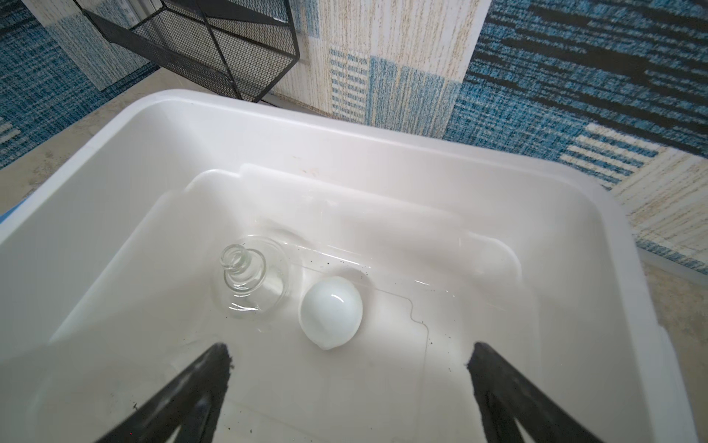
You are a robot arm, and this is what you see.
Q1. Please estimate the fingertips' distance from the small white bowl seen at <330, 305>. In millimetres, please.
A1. 183 millimetres.

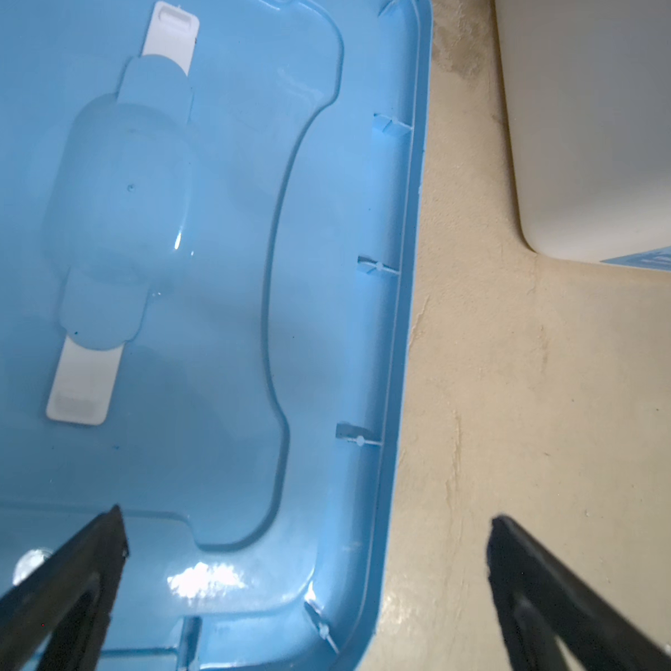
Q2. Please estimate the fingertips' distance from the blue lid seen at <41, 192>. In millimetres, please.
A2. 141 millimetres.

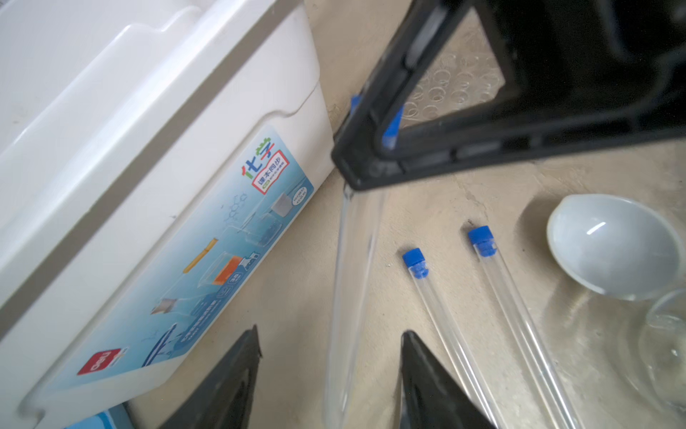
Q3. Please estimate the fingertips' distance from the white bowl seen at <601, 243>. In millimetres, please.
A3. 203 millimetres.

